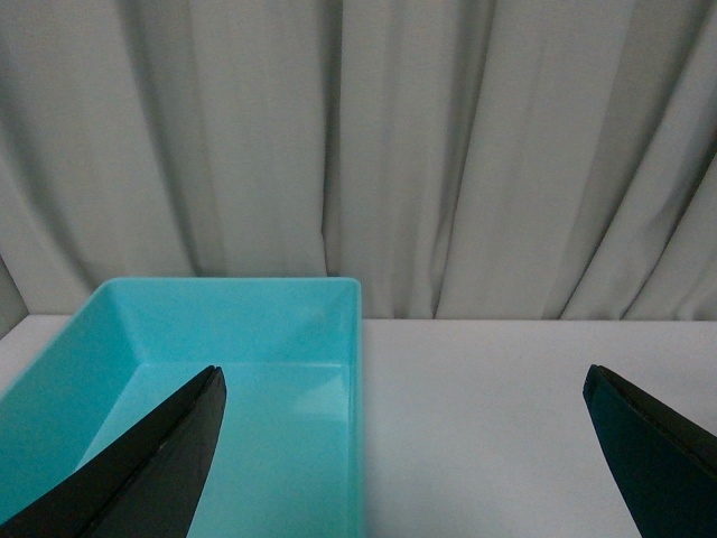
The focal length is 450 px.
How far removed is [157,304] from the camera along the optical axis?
16.95 inches

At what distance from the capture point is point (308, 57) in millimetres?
367

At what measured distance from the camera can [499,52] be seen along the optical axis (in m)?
0.361

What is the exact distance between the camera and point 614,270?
49.6 centimetres

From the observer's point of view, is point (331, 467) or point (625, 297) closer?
point (331, 467)

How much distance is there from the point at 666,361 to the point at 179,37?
1.902 ft

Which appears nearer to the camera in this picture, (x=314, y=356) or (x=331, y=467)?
(x=331, y=467)

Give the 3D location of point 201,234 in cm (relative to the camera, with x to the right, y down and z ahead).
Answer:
(-17.0, -4.4, 48.4)

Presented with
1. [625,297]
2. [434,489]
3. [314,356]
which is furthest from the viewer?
[625,297]

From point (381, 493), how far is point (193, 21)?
1.325 feet

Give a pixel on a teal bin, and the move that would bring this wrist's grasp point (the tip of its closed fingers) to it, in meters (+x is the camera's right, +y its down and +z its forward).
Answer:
(356, 371), offset (-0.010, 0.048, 0.224)

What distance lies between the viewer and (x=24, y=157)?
41.9 cm

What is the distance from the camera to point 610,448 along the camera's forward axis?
92mm

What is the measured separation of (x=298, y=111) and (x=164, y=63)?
0.123m

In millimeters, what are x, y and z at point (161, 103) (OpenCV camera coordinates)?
(-178, -156, 402)

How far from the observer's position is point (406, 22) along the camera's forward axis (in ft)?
1.150

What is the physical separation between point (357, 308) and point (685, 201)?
36.3 cm

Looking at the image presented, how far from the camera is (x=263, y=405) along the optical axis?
0.425 metres
